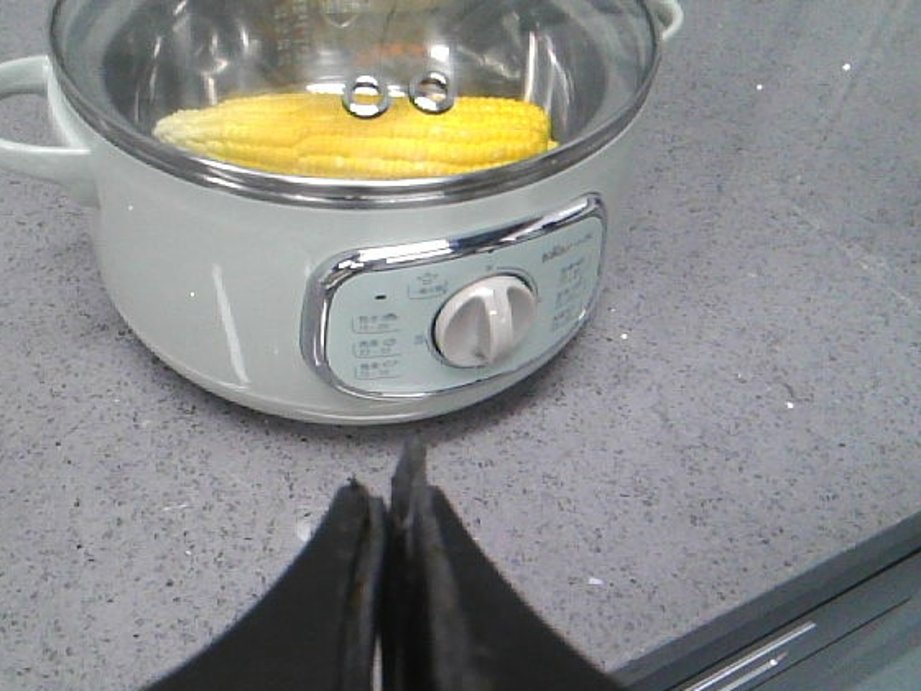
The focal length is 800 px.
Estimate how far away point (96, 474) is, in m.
0.338
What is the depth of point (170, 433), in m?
0.353
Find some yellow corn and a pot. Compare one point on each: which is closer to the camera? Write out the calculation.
Yellow corn: pixel (277, 132), depth: about 35.5 cm
Pot: pixel (310, 296), depth: about 27.4 cm
Compare the depths: 27.4 < 35.5
Answer: pot
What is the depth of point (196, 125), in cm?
36.4
